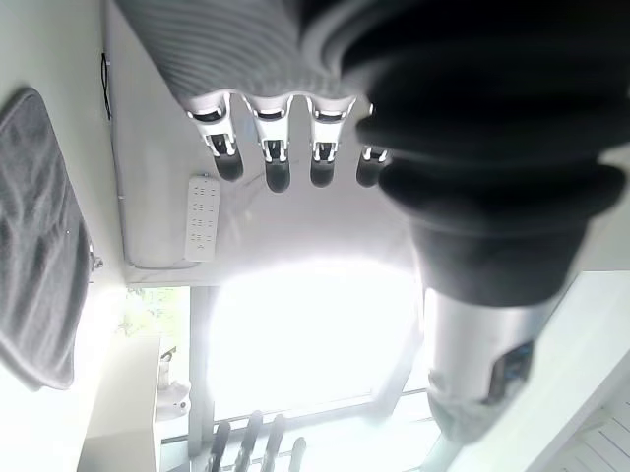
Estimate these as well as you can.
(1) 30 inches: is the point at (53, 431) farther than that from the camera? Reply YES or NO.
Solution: NO.
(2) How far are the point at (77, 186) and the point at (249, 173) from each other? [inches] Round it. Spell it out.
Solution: Fifteen inches.
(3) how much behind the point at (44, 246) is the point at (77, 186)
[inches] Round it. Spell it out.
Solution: Five inches.
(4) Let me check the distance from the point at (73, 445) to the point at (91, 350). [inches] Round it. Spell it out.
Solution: Six inches.
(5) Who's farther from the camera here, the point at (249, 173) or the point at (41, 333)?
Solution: The point at (249, 173).
